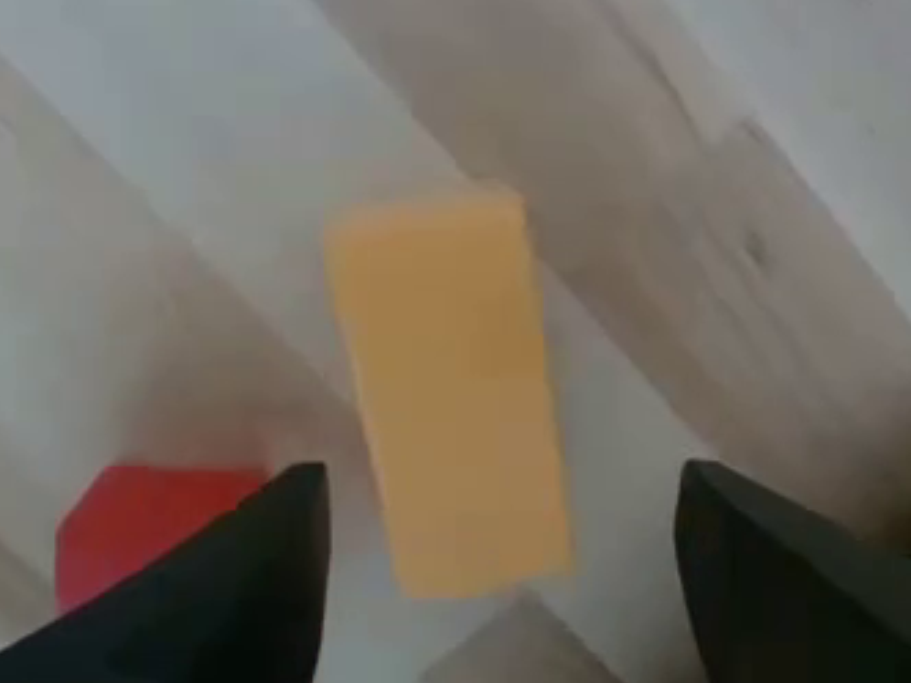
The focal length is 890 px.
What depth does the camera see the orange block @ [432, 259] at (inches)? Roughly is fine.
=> roughly 5 inches
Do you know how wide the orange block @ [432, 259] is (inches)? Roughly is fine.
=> roughly 1 inch
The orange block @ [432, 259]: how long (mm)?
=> roughly 65 millimetres
